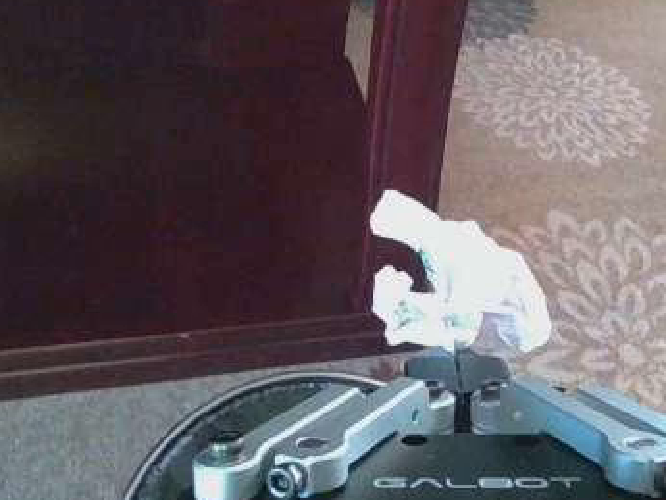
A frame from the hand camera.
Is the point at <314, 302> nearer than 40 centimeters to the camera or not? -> no
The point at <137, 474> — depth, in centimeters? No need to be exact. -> 43 centimeters
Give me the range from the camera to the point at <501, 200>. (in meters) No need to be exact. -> 0.99 meters
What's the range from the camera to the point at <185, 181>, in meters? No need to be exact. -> 0.85 meters
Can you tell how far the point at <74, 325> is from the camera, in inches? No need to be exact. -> 28 inches
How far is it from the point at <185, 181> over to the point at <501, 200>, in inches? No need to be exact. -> 16 inches
